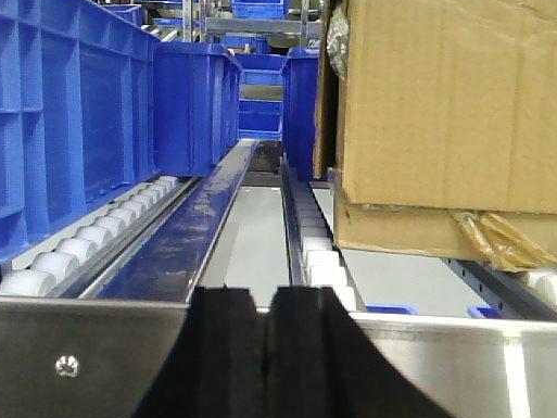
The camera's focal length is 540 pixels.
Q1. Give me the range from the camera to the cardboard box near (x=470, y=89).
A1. 13.4 in

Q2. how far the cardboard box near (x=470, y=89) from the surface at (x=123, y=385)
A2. 10.6 in

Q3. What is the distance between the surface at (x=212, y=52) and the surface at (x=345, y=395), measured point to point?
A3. 24.3 in

